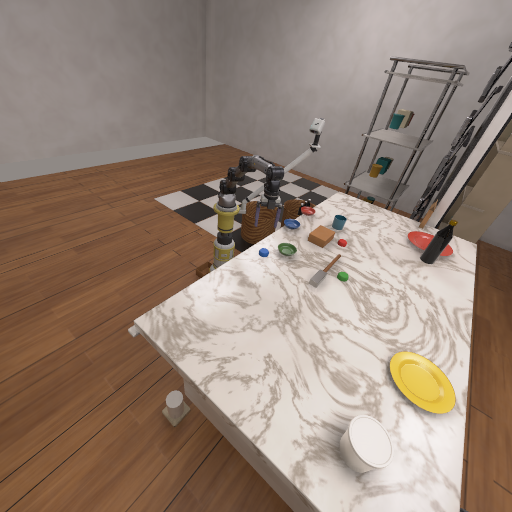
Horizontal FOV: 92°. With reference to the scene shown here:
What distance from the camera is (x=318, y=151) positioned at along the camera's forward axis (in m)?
4.685

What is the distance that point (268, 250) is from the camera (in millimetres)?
1289

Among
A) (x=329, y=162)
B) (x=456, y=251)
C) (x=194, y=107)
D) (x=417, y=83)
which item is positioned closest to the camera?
(x=456, y=251)

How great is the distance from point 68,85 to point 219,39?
298.4cm

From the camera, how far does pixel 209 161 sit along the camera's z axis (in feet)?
16.071

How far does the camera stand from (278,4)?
407.3cm

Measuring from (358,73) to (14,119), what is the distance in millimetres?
5103

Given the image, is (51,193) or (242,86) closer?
(51,193)

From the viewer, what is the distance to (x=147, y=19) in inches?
165.82

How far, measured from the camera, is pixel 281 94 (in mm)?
4664

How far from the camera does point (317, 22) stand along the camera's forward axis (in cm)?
384.9

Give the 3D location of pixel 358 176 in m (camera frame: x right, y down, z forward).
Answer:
(1.380, -1.071, 3.336)

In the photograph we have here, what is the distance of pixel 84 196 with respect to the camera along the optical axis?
10.614 feet

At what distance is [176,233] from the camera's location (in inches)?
112.50

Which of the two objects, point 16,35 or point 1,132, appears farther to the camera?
point 1,132

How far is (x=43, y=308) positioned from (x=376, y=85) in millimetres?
4889

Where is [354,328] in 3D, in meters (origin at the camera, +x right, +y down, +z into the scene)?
(0.382, 0.282, 0.962)

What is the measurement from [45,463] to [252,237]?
7.370 feet

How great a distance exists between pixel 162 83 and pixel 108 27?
3.702ft

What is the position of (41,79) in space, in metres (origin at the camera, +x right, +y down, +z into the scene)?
(-3.087, -2.540, 3.566)

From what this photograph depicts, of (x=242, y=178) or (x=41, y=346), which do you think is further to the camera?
(x=41, y=346)

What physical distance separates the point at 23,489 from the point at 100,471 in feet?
1.029

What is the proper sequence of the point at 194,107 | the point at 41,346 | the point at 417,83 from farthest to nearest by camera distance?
the point at 194,107
the point at 417,83
the point at 41,346
